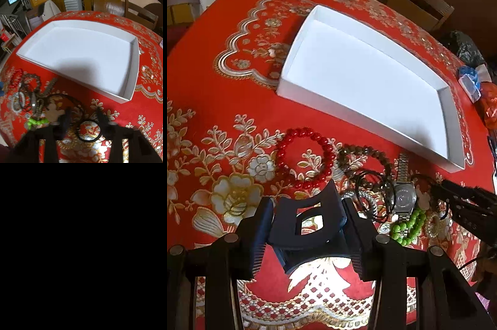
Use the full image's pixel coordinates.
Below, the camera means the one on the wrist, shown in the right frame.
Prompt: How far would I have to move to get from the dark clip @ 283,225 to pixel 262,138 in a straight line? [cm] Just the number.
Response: 11.1

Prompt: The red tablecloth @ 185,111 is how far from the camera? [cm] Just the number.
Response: 15.2

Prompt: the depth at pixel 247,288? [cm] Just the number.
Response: 14.0

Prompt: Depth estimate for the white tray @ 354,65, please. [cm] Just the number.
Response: 26.9

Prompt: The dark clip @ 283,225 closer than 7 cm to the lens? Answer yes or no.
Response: No.

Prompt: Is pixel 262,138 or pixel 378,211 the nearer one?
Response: pixel 262,138

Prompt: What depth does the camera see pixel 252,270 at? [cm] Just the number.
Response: 6.1

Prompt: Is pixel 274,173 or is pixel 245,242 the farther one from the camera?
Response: pixel 274,173

